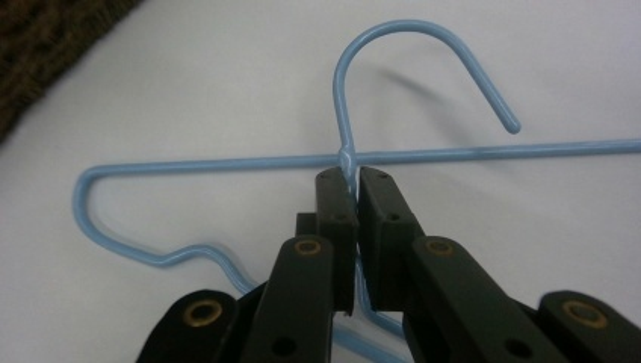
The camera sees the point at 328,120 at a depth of 137 millimetres.
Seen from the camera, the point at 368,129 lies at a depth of 134 millimetres.
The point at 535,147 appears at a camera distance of 122 millimetres.
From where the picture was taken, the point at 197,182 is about 138 millimetres away.
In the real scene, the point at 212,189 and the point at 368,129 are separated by 69 millimetres, point to point.
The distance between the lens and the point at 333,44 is 147 millimetres.
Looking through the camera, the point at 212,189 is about 137 millimetres away.
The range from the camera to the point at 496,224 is 117 millimetres.
